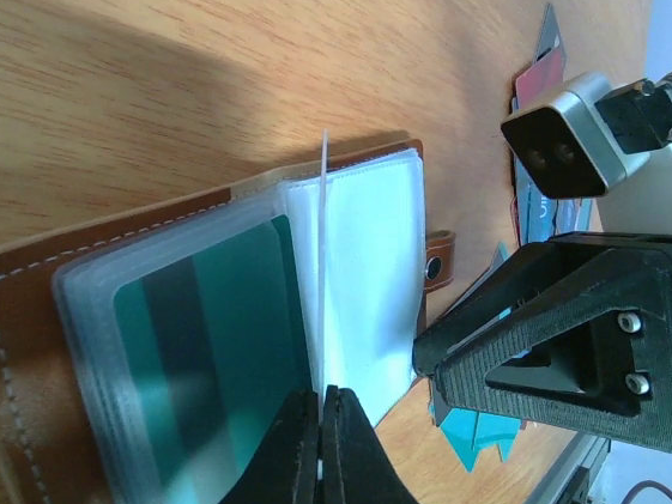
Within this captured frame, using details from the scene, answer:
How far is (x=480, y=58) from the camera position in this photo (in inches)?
9.14

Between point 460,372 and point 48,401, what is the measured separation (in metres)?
0.122

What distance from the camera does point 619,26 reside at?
49.1 centimetres

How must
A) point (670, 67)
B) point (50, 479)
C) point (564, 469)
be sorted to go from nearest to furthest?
point (50, 479)
point (564, 469)
point (670, 67)

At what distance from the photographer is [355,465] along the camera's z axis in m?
0.064

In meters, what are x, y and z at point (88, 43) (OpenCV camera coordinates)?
(-0.049, -0.041, 0.089)

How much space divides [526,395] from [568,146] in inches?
3.58

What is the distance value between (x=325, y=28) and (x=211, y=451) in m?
0.122

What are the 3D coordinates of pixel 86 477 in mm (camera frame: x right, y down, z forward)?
(-49, 44, 89)

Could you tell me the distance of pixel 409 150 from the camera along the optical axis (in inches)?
6.73

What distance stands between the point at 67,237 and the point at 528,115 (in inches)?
6.47

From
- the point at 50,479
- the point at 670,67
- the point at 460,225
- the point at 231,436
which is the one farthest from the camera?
the point at 670,67

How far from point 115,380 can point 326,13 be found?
11.8 centimetres

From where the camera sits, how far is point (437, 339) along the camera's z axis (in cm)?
19.1

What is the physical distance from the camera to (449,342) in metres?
0.193

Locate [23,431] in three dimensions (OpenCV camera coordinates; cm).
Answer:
(-5.6, 3.2, 8.2)

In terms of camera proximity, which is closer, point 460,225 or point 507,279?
point 507,279

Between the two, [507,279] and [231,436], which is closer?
[231,436]

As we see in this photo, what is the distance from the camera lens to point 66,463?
8.7 centimetres

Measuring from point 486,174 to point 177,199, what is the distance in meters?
0.188

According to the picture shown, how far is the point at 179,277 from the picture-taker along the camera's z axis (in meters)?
0.094

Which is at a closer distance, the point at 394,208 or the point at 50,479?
the point at 50,479

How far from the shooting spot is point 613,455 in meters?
0.731
